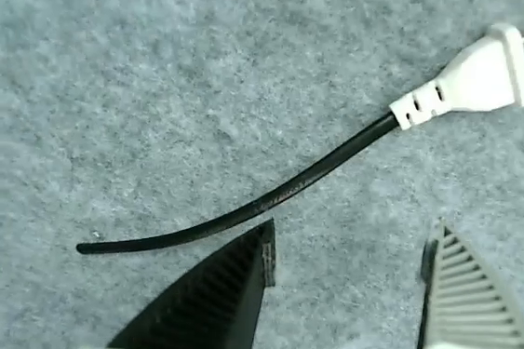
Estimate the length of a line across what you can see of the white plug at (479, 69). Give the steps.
Physical span ≈ 2.0 cm
Opposite edges: (474, 42), (487, 110)
Span in pixels = sqrt((487 - 474)^2 + (110 - 42)^2) = 69 px
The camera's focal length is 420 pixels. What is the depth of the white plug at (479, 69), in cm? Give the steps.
Depth = focal length * physical span / span in pixels = 420 * 2.0 / 69 = 12.2 cm
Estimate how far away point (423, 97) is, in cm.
12.5
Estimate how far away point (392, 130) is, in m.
0.140
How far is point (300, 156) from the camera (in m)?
0.144
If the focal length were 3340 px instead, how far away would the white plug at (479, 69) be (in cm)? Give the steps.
Depth = focal length * physical span / span in pixels = 3340 * 2.0 / 69 = 96.8 cm
